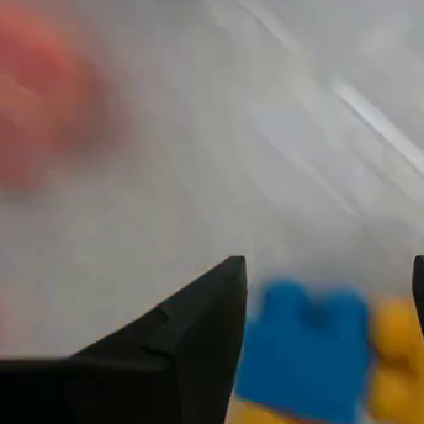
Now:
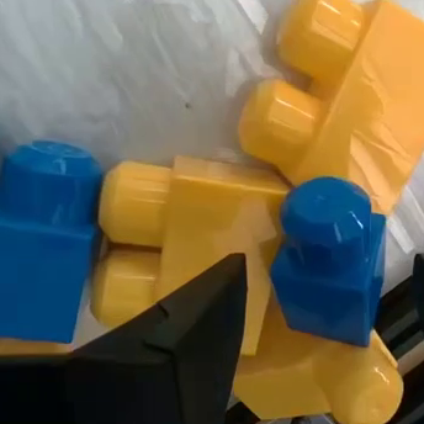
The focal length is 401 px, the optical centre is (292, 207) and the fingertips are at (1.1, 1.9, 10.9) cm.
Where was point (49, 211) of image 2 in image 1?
[339, 330]
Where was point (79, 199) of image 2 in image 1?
[355, 321]
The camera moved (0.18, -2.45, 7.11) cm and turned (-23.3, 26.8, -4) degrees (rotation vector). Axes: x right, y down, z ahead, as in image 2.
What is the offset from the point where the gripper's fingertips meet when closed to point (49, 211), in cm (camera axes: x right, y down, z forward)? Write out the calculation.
Match in image 1: (339, 330)
Lens distortion: small
Corrected for the turn = (339, 330) rotated by (23.3, -26.8, 4) degrees = (141, 159)
Shift in x = 141 − 49 = 92 px
Pixels from centre = 141 − 292 = -151 px
Depth = (focal length × move right − pixels from centre × move ahead) ÷ shift = (401 × 0.18 − (-151) × 7.11) ÷ 92 = (72.18 − (-1073.61)) ÷ 92 = 1145.79 ÷ 92 = 12.5 cm
Right of the camera = (x − centre x) × depth ÷ focal length = (49 − 292) × 12.5 ÷ 401 = -7.6 cm
Down from the camera = (y − centre y) × depth ÷ focal length = (211 − 207) × 12.5 ÷ 401 = 0.1 cm
Offset = (right, down, depth) − fingertips = (-7.6, 0.1, 12.5) − (1.1, 1.9, 10.9) = (-8.7, -1.8, 1.6) cm
Between the fingers? no
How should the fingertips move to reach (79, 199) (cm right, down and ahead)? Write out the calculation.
Match in image 1: (355, 321)
Lens distortion: small
Corrected for the turn = (355, 321) rotated by (23.3, -26.8, 4) degrees = (159, 150)
Shift in x = 159 − 79 = 80 px
Pixels from centre = 159 − 292 = -133 px
Depth = (focal length × move right − pixels from centre × move ahead) ÷ shift = (401 × 0.18 − (-133) × 7.11) ÷ 80 = (72.18 − (-945.63)) ÷ 80 = 1017.81 ÷ 80 = 12.7 cm
Right of the camera = (x − centre x) × depth ÷ focal length = (79 − 292) × 12.7 ÷ 401 = -6.7 cm
Down from the camera = (y − centre y) × depth ÷ focal length = (199 − 207) × 12.7 ÷ 401 = -0.3 cm
Offset = (right, down, depth) − fingertips = (-6.7, -0.3, 12.7) − (1.1, 1.9, 10.9) = (-7.8, -2.2, 1.8) cm
Between the fingers? no
